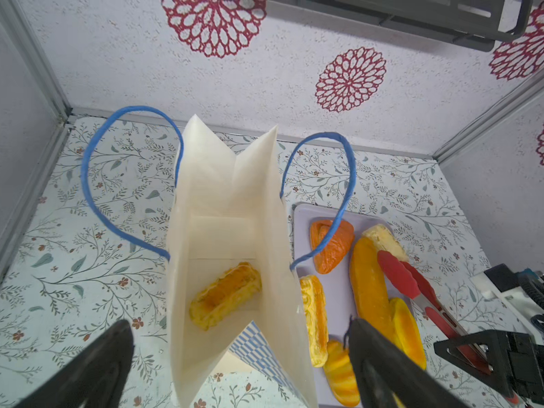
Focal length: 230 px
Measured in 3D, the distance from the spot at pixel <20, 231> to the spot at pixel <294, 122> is 0.703 m.
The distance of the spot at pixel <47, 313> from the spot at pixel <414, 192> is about 0.921 m.
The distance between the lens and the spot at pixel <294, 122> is 0.709 m.
